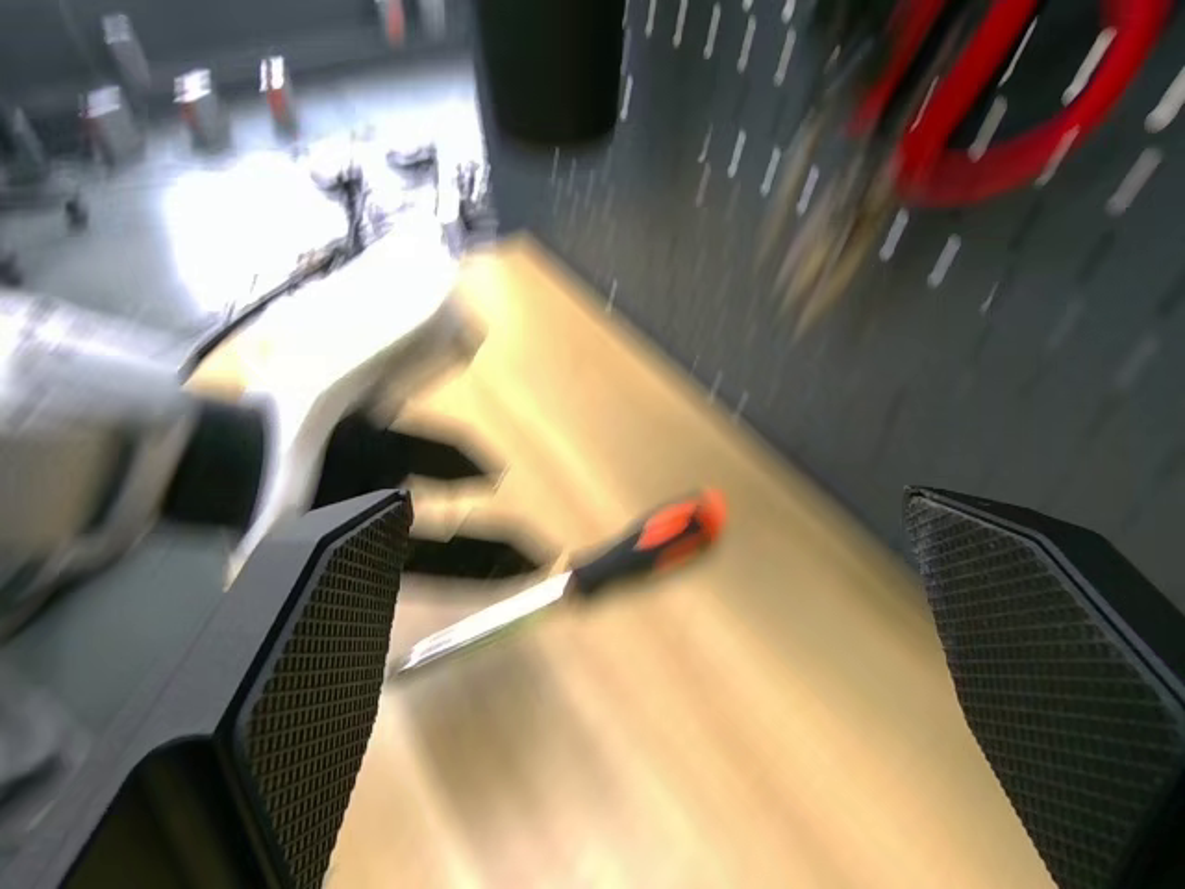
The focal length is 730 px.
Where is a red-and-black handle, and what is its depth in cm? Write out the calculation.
Position in the image: (686, 526)
Endpoints: (639, 527), (666, 569)
Size in the image = sqrt((666 - 639)^2 + (569 - 527)^2) = 50 px
Real size ≈ 2.5 cm
Distance from the camera = focal length * real size / size in the image = 730 * 2.5 / 50 = 36.5 cm
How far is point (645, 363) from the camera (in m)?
0.47
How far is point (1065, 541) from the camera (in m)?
0.08
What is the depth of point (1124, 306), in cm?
21.6
